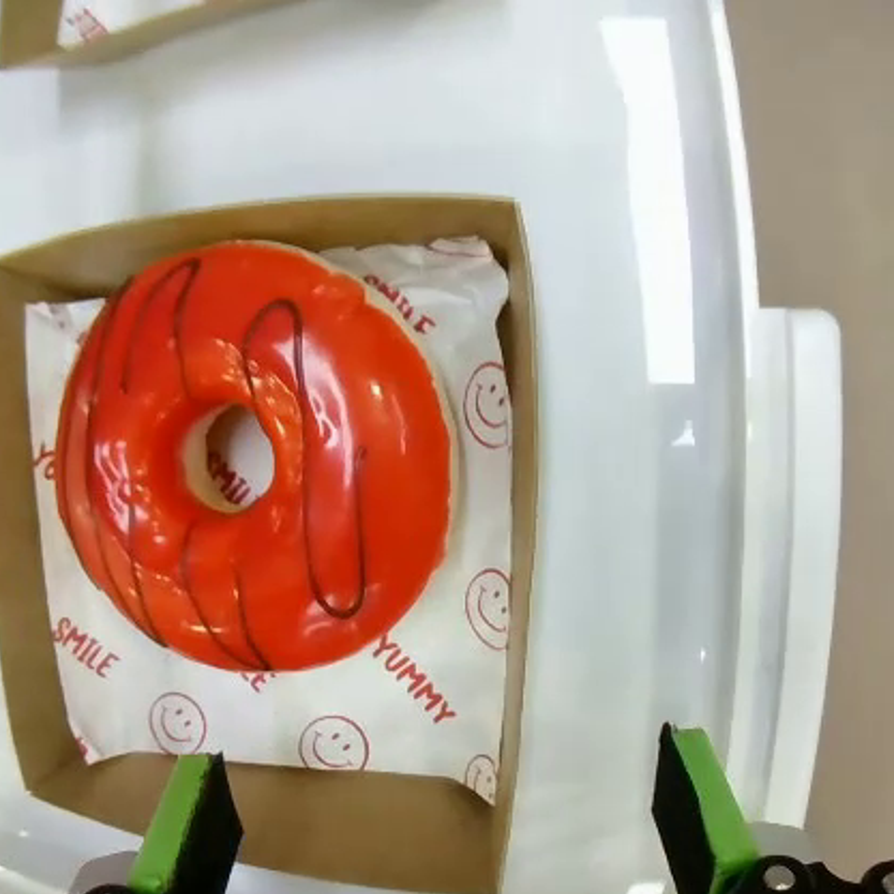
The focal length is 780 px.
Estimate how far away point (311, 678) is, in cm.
19.2
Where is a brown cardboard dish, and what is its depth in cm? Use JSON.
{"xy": [348, 826], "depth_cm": 17.8}
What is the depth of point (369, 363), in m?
0.142
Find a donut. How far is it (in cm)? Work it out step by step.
Pixel: (281, 584)
Endpoints: (256, 243), (256, 669)
Apparent span = 669 − 243 = 426 px
Real span ≈ 8.8 cm
Depth = focal length × real span ÷ apparent span = 780 × 8.8 ÷ 426 = 16.1 cm
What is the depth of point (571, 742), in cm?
17.3
